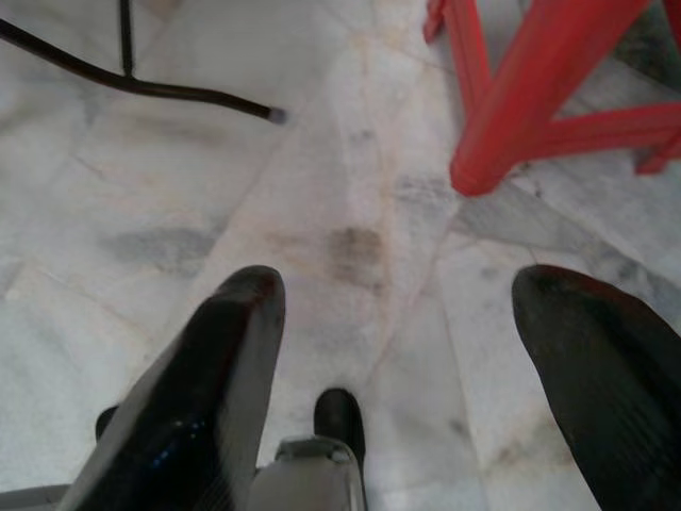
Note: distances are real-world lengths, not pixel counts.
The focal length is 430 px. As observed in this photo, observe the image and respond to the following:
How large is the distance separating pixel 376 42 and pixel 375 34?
0.016 m

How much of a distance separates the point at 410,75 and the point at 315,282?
1.309 ft

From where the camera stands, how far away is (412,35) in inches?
30.32

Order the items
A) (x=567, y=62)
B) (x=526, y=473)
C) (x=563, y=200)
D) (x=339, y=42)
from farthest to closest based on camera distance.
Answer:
(x=339, y=42)
(x=563, y=200)
(x=526, y=473)
(x=567, y=62)

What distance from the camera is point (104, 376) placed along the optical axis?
673 millimetres

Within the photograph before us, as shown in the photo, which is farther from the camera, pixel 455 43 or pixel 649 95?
pixel 649 95

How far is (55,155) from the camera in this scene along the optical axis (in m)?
0.771

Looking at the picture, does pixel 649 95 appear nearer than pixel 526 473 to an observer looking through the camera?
No

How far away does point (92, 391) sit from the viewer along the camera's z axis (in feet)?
2.198

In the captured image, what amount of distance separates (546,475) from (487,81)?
546 mm

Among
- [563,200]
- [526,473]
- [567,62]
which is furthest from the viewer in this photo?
[563,200]

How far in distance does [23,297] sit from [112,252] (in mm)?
162

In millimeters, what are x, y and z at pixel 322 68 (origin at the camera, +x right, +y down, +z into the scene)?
(-33, -329, 770)

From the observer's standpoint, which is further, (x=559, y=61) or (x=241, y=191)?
(x=241, y=191)

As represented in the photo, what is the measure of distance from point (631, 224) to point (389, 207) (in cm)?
38.0

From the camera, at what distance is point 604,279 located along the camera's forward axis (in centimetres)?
66.1

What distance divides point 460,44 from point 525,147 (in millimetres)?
186

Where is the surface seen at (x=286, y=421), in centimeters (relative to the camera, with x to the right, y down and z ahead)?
(-8.1, 25.0, 63.9)

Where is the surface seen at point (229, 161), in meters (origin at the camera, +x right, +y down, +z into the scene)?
(-0.192, -0.156, 0.737)

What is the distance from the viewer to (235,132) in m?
0.750

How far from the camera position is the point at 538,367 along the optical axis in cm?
9.3

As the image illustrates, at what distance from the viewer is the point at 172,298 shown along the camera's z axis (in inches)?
27.20

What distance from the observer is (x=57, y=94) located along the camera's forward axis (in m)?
0.811
